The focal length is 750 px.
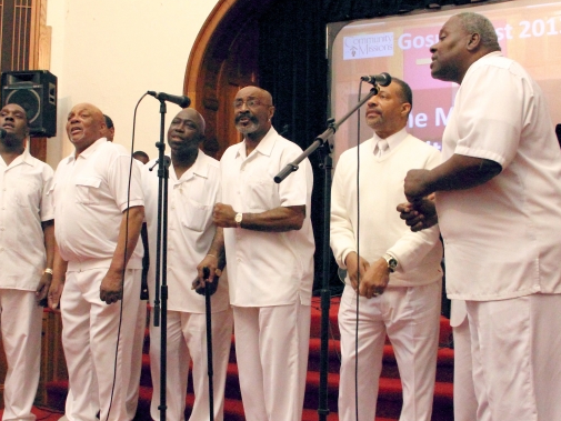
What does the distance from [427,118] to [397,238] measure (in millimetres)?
3269

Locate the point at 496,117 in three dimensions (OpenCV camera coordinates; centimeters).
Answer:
(60, -26, 211)

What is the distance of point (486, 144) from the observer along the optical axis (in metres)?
2.10

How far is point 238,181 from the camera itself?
3467 millimetres

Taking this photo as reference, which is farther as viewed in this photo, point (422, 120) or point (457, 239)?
point (422, 120)

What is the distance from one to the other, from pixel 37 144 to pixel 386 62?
3.02m

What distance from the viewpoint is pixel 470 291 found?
7.21 feet

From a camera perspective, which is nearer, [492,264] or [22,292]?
[492,264]

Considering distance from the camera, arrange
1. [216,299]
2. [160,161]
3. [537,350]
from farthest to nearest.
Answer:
[216,299] → [160,161] → [537,350]

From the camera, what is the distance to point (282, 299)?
3265 mm

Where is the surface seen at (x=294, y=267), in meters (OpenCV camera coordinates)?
(0.06, 0.25, 3.33)

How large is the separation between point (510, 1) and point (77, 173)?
377 centimetres

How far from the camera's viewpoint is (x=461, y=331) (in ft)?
8.73

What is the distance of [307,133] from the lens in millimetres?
6600

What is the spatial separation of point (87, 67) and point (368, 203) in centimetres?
403

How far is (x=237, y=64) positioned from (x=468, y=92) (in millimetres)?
4781

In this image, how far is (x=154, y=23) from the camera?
6255mm

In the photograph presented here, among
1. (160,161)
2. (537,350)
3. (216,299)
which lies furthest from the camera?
(216,299)

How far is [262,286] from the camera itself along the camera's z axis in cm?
329

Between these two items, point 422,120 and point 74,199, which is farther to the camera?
point 422,120

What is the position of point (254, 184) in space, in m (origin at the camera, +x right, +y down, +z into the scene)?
(-0.12, -0.12, 3.41)

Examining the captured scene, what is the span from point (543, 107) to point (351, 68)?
4.42 metres

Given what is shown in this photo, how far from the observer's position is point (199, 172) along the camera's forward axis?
3859mm
